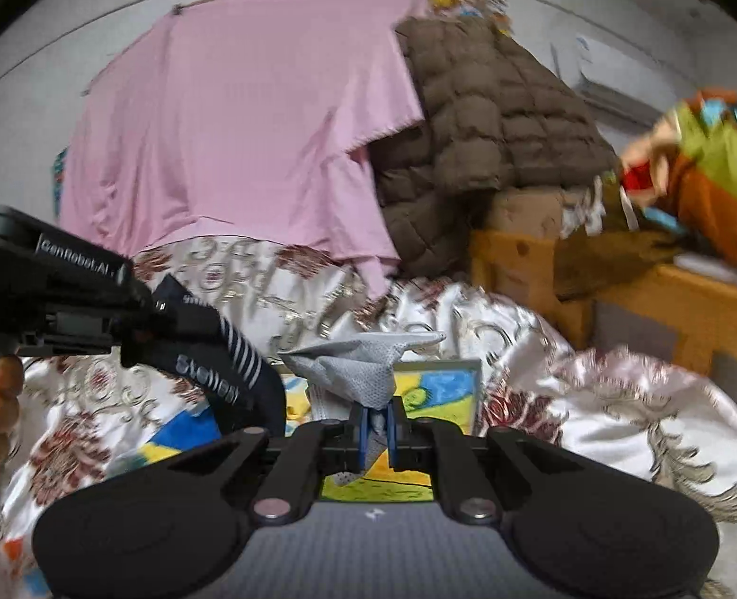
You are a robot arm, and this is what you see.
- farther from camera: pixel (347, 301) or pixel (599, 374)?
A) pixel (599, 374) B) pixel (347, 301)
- B)
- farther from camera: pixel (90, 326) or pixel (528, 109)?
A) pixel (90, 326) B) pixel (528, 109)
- B)
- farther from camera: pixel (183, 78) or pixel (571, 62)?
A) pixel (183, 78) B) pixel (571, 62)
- B)
